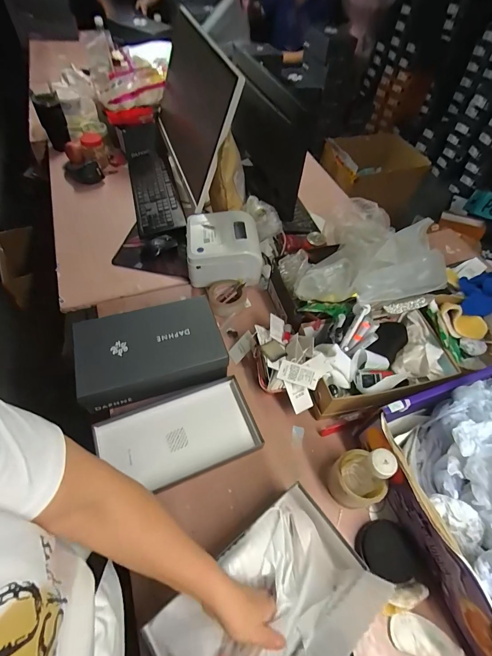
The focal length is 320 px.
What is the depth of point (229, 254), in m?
0.832
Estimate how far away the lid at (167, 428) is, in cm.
65.1
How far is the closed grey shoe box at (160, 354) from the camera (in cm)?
71.1
